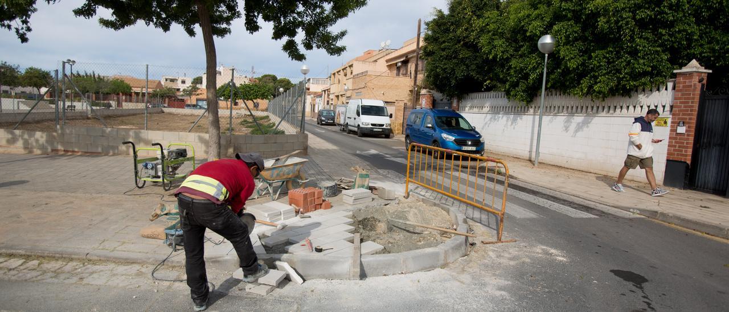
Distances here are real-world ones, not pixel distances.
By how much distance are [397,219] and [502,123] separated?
12.0 m

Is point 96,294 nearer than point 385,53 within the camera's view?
Yes

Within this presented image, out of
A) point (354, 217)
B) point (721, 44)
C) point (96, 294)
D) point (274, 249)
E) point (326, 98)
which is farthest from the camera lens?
point (326, 98)

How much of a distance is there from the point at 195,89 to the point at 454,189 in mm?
71846

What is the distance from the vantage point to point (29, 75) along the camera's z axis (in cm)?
4131

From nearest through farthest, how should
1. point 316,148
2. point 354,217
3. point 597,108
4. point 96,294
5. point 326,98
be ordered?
point 96,294 → point 354,217 → point 597,108 → point 316,148 → point 326,98

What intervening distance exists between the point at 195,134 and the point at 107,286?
8.49 meters

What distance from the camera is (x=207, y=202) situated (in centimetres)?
339

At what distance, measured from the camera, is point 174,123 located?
26.3m

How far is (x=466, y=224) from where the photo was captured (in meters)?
5.87

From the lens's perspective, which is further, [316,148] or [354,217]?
[316,148]

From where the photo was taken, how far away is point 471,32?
18.4m

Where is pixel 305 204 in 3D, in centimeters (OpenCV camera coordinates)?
(-91, 74, 639)

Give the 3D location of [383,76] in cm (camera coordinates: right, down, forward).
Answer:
(172, -718, 3738)

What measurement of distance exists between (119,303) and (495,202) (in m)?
6.40

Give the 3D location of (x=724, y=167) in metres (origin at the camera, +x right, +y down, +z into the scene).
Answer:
(7.75, 0.25, 8.91)

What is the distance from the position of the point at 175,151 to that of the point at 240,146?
12.2 ft

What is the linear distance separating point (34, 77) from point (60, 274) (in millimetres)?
48406

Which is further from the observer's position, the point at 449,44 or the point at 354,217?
the point at 449,44

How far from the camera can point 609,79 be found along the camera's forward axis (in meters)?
11.1

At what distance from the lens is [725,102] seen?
898 cm

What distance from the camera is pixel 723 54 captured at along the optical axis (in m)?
9.91

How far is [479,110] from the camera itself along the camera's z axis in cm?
1875
